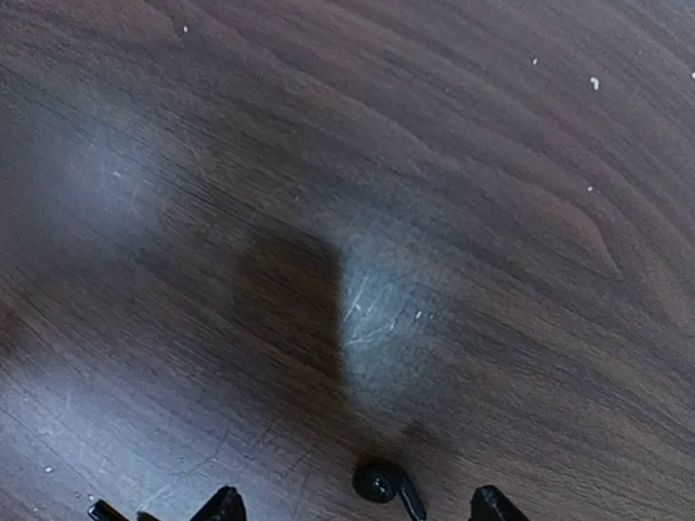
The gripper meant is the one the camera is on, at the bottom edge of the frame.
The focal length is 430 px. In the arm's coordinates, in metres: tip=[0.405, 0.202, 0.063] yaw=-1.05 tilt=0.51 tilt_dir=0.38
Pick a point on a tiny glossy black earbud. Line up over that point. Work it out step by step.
Tiny glossy black earbud: pixel (378, 481)
Going straight down, the gripper lands at: (346, 452)
Offset right in the picture ≈ 0.011 m
Offset up in the picture ≈ -0.009 m
Picture right, in the arm's axes = (cos(yaw), sin(yaw)) = (cos(-1.05), sin(-1.05)) = (0.498, -0.867)
Picture up, in the arm's axes = (-sin(yaw), cos(yaw)) = (0.867, 0.498)
Move = offset right × picture right + offset up × picture up = 0.011 × (0.498, -0.867) + (-0.009) × (0.867, 0.498) = (-0.002, -0.014) m
Goal = tip + move = (0.405, 0.202) + (-0.002, -0.014) = (0.403, 0.188) m
Distance to move = √((-0.002)² + (-0.014)²) = 0.014 m
Lined up before moving (within 0.02 m)? 0.014 < 0.02, so yes
